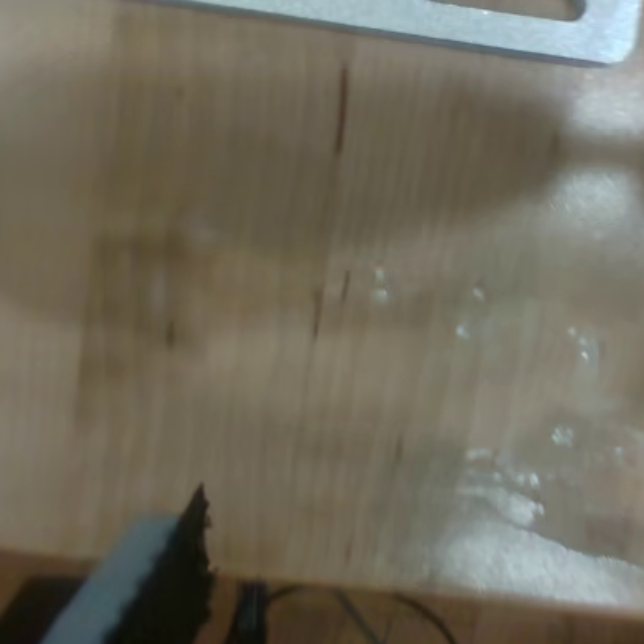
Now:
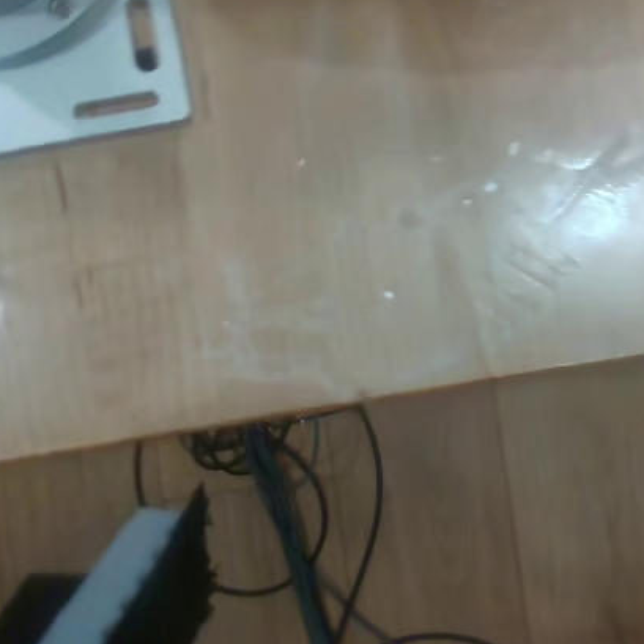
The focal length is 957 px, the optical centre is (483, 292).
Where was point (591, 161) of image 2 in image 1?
out of view
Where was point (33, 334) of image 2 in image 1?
[207, 364]
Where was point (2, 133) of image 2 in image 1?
out of view
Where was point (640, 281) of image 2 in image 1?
out of view
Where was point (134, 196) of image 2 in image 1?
[471, 173]
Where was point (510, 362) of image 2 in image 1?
out of view
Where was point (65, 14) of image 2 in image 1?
out of view
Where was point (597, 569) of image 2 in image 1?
hidden
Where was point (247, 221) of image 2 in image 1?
out of view
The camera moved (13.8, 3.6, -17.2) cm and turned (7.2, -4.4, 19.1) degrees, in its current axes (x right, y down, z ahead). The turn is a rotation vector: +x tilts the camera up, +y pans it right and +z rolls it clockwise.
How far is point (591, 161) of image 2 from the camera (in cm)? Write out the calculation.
In image 1: out of view, so can't triangulate
Depth ≈ 36.2 cm
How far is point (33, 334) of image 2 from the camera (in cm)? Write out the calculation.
In image 1: (207, 364)
Lens distortion: small
With the camera's turn undone = (207, 364) rotated by (-7.2, 4.4, -19.1) degrees = (337, 558)
Disparity in x = 337 - 33 = 304 px
Pixels from centre = 337 - 483 = -146 px
Depth = (focal length · move right - pixels from centre · move ahead) / disparity = (957 · 13.8 - (-146) · (-17.2)) / 304 = (13206.6 - 2511.2) / 304 = 10695.4 / 304 = 35.2 cm
